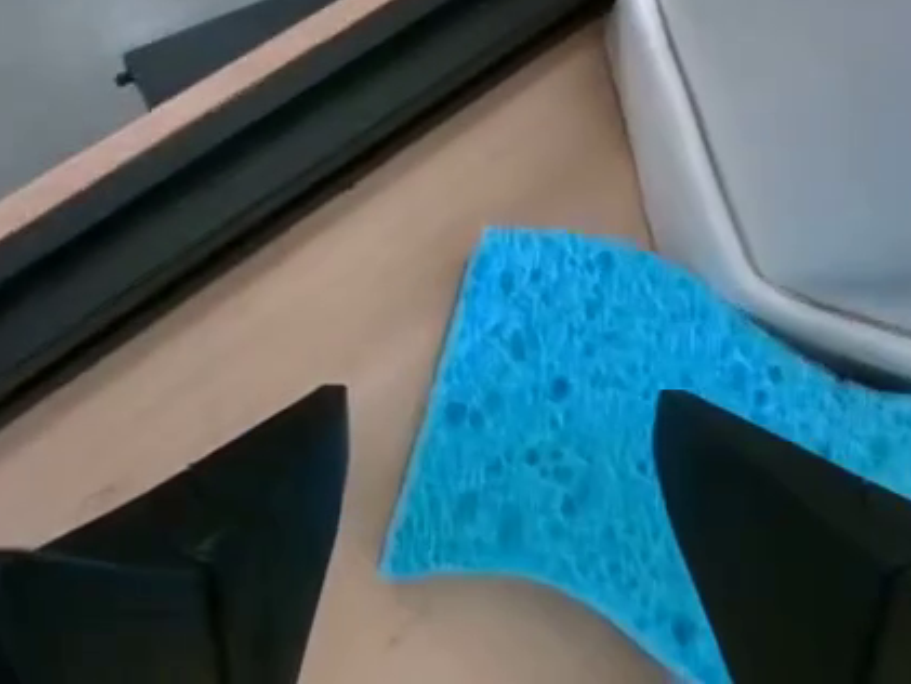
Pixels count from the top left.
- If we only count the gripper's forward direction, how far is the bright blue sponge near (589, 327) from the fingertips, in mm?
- around 30 mm
